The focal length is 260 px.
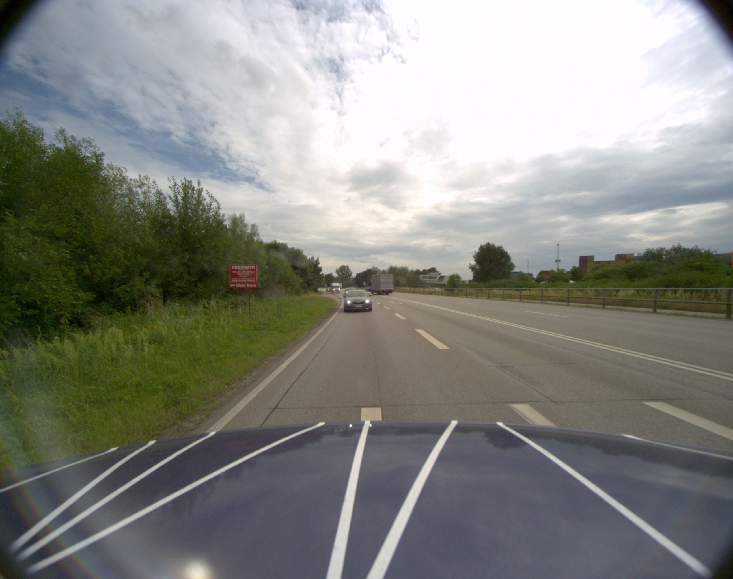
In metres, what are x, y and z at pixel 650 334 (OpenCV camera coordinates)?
(8.47, 1.27, 7.73)

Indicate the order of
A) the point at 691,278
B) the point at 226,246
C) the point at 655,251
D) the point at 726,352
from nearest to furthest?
the point at 726,352 < the point at 226,246 < the point at 691,278 < the point at 655,251

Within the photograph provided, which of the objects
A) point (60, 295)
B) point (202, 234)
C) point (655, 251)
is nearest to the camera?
point (60, 295)

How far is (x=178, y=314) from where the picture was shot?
980 cm

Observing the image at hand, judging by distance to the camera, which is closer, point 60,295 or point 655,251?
point 60,295

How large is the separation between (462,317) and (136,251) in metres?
16.7

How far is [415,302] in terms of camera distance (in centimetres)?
2430

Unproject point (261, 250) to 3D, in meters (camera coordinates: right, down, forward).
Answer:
(-8.53, -3.36, 20.62)

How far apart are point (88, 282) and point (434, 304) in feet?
68.5

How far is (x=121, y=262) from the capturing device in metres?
10.9

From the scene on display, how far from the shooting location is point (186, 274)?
45.8ft

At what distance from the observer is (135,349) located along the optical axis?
5.08 meters

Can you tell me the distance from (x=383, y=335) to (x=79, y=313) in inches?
459

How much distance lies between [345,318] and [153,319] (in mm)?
8208

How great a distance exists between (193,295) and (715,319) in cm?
2381

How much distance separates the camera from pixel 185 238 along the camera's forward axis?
45.6 ft

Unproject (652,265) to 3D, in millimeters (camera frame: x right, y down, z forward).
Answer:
(39349, -3652, 35614)

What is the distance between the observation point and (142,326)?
7383 millimetres

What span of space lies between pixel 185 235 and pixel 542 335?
16891 mm

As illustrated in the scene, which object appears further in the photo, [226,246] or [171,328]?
[226,246]

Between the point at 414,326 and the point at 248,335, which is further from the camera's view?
the point at 414,326

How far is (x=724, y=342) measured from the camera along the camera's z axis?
6662 millimetres

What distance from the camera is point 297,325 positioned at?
11.1 meters
